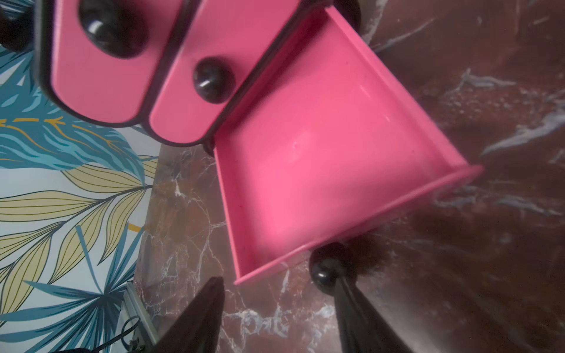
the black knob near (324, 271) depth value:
122 mm
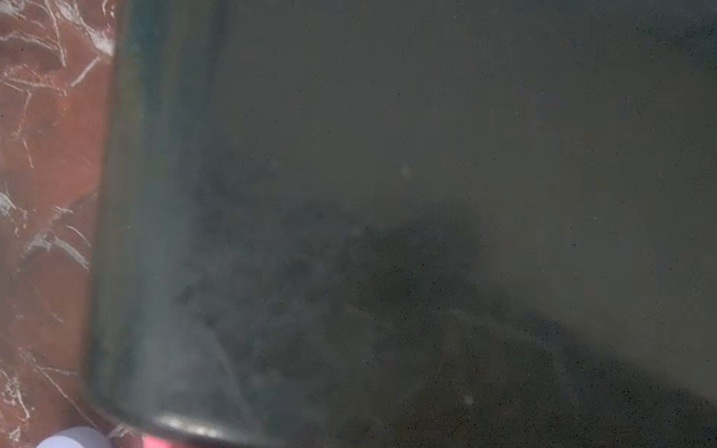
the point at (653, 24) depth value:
68 mm
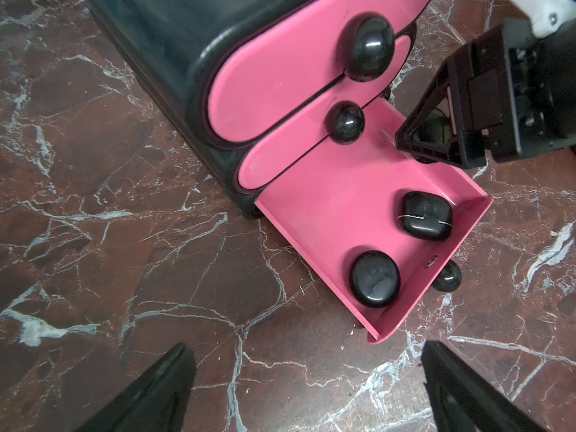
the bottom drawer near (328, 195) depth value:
250 mm
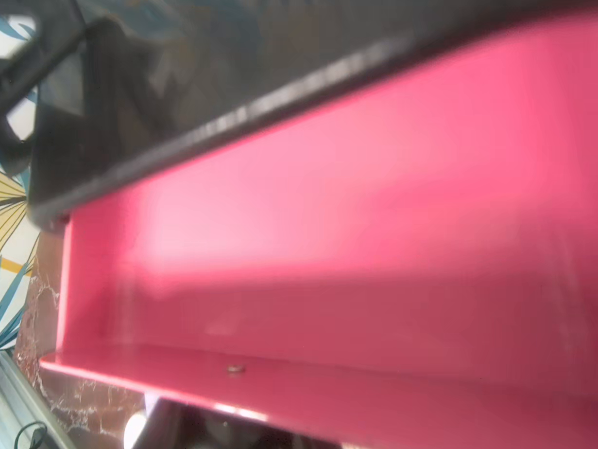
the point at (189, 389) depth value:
83 mm
